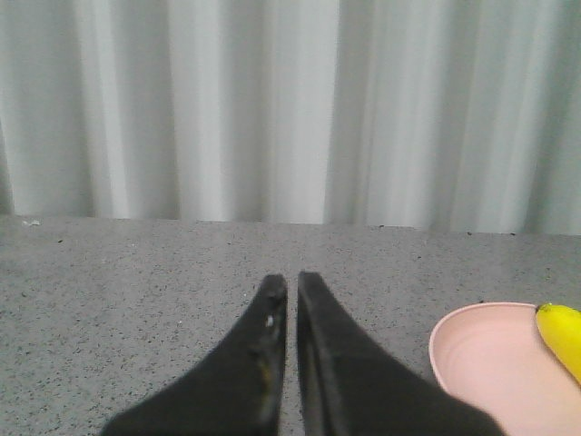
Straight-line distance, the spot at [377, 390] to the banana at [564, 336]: 15.2 inches.
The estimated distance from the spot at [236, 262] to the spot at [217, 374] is 19.6 inches.
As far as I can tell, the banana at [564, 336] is 14.7 inches from the camera.
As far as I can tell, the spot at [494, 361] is 15.2 inches from the camera.
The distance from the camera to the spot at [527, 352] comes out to 15.7 inches.
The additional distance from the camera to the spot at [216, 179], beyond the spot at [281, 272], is 5.5 inches.
